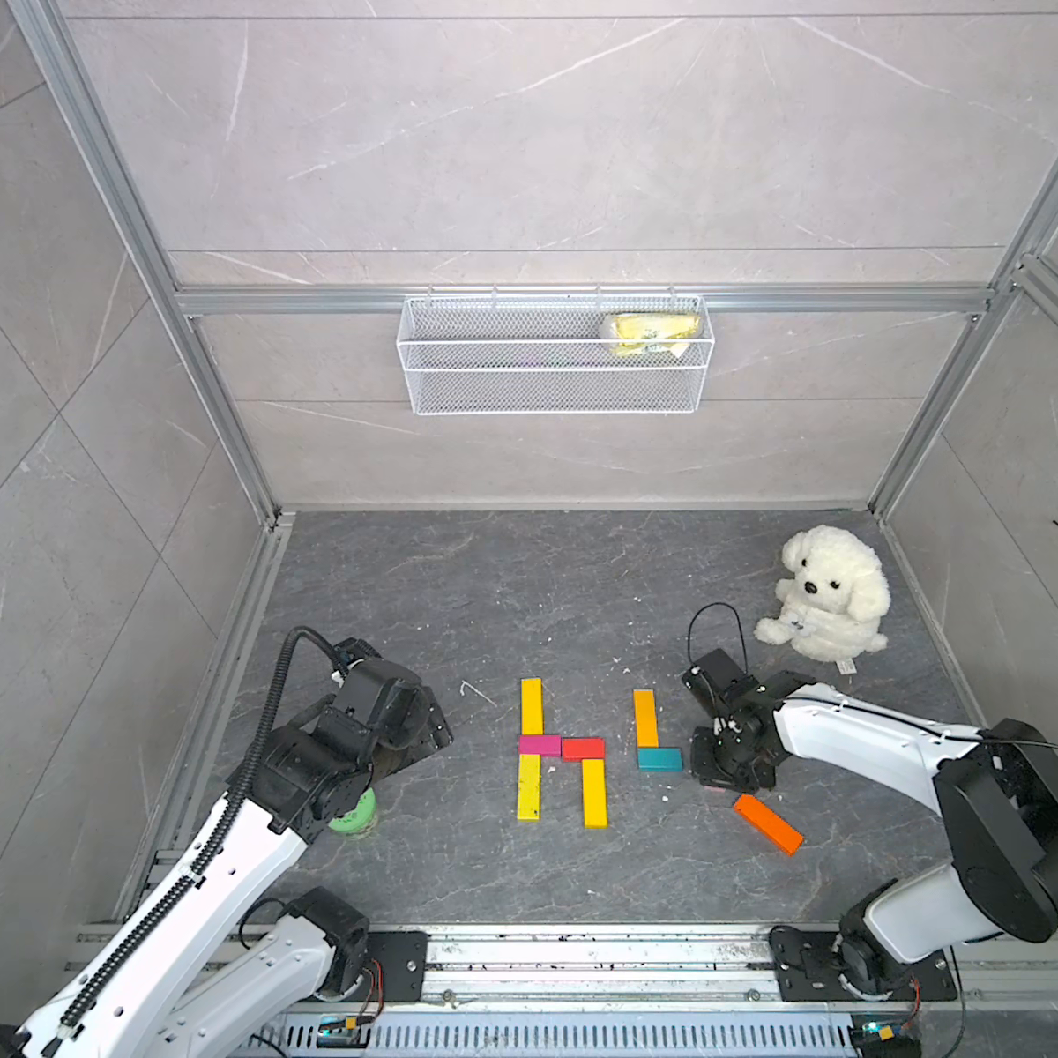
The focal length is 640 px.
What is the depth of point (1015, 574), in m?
0.940
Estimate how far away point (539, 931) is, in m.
0.786
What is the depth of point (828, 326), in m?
0.990
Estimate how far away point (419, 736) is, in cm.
66.8
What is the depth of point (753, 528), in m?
1.209
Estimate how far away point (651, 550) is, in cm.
116.7
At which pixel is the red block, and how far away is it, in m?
(572, 749), 0.924 m
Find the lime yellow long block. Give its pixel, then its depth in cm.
(529, 791), 87.9 cm
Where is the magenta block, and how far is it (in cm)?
(529, 744), 92.4 cm
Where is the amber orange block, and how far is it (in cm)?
(648, 733), 92.4 cm
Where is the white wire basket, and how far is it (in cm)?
(599, 353), 91.3 cm
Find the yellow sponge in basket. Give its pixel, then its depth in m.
(632, 334), 0.869 m
